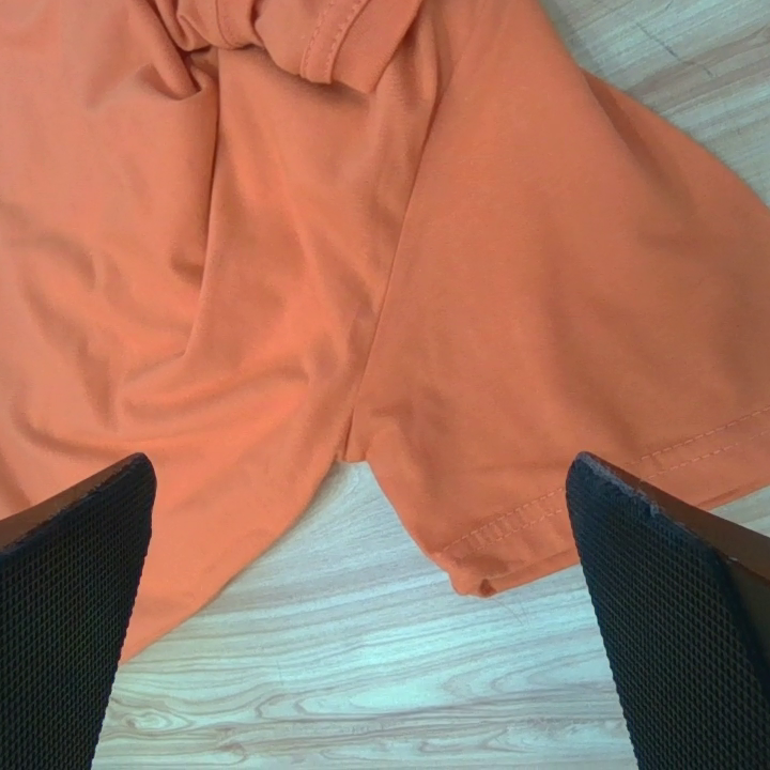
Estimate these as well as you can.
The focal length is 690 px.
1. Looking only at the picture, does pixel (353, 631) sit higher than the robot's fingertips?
no
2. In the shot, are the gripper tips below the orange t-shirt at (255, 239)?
yes
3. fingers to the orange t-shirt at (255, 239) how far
roughly 18.1 centimeters
